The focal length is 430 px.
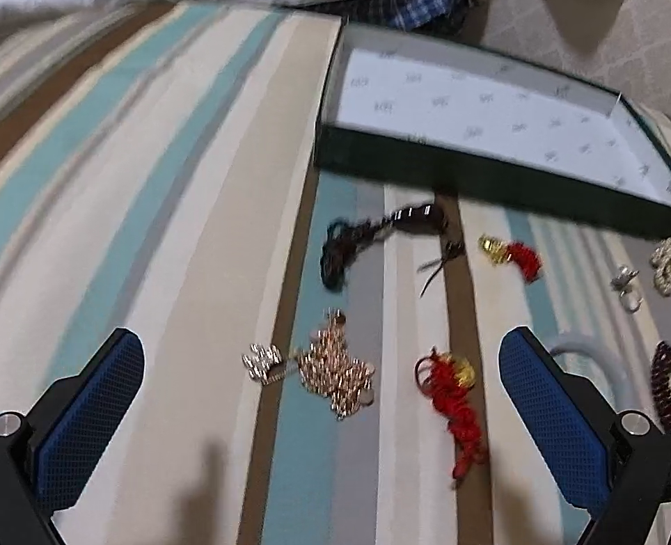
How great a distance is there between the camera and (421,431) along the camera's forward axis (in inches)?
6.69

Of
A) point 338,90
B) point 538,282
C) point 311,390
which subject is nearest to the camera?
point 311,390

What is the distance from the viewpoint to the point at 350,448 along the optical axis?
6.37 inches

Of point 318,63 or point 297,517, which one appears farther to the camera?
point 318,63

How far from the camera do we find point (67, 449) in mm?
67

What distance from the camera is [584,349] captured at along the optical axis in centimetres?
20.5

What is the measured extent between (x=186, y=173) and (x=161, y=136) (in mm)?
46

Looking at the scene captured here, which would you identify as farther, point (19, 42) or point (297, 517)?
point (19, 42)

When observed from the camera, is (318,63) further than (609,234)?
Yes

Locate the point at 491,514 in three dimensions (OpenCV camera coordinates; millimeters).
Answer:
(64, 102, 148)

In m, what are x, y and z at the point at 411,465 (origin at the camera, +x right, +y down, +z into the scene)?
(0.030, 0.079, 0.160)

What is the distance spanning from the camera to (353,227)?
0.747ft

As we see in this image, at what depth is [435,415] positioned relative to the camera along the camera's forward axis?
0.576ft

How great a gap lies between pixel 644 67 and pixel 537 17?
1.003 ft

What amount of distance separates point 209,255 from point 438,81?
29.2cm

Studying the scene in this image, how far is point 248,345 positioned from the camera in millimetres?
184

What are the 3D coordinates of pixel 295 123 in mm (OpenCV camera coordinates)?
(-29, -107, 295)

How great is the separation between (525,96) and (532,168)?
0.202 meters

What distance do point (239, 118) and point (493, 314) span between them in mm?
215

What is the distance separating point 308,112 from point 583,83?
32.0 centimetres

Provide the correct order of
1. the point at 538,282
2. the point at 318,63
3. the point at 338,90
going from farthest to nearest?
1. the point at 318,63
2. the point at 338,90
3. the point at 538,282

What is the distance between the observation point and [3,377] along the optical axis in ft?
0.478

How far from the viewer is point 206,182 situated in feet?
0.796
